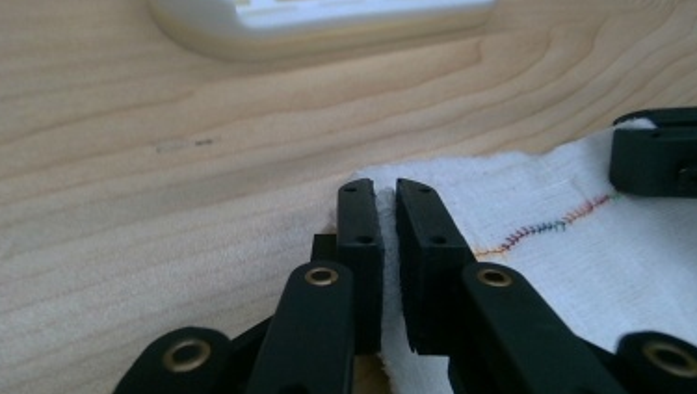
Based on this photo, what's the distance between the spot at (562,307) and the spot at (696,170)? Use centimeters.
approx 6.2 centimeters
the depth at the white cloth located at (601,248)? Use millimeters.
That's 120 millimeters.
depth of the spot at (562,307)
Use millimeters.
About 101 millimeters.
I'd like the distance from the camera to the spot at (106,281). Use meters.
Approximately 0.098 meters.
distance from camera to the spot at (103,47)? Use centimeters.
Close to 13.8 centimeters.
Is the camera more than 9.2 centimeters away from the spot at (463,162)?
yes
